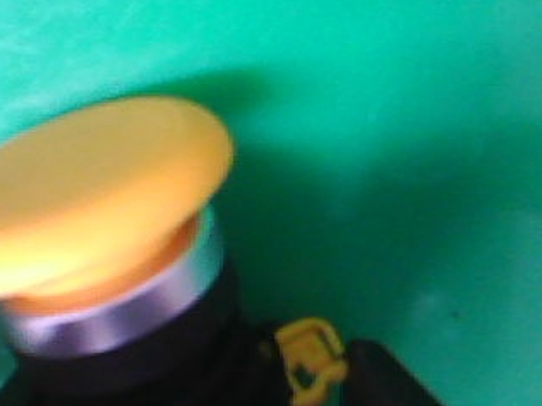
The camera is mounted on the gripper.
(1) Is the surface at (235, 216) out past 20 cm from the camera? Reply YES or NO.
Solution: NO
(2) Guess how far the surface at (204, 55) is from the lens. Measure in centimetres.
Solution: 11.4 cm
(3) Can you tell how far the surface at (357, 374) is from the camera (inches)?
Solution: 4.2 in
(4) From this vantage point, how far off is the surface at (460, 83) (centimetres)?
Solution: 12.0 cm
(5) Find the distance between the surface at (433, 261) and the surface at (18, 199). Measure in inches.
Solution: 2.6 in
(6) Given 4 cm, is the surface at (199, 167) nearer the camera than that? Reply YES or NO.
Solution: NO
